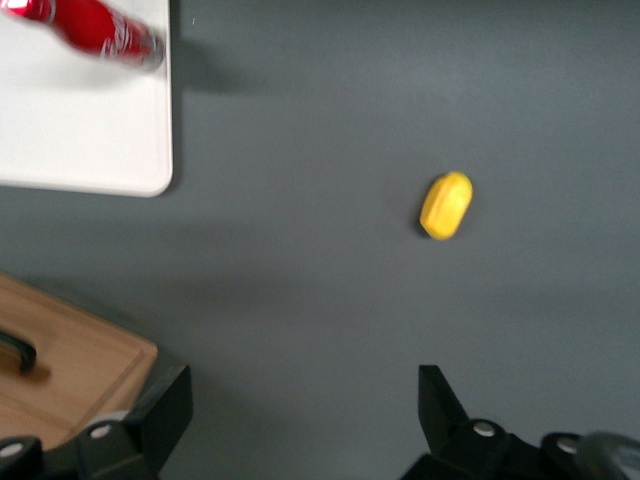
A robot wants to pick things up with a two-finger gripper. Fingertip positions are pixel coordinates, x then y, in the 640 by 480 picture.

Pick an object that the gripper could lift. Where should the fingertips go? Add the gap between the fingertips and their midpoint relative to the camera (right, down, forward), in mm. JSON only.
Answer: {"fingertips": [[427, 237], [458, 169]], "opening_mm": 90, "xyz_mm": [145, -44, 472]}

